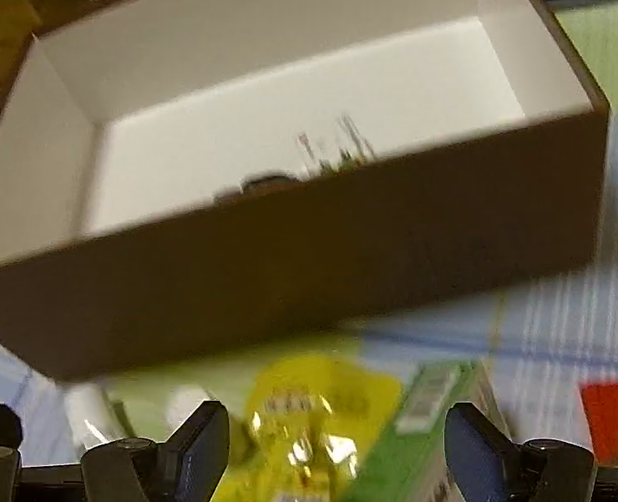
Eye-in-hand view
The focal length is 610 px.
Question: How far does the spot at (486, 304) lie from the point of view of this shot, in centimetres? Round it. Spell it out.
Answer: thirty-three centimetres

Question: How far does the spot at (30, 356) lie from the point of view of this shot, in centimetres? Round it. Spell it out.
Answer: thirty-five centimetres

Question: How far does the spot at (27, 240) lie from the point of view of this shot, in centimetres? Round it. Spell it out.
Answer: thirty-nine centimetres

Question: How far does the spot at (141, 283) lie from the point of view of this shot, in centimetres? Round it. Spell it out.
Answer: twenty-nine centimetres

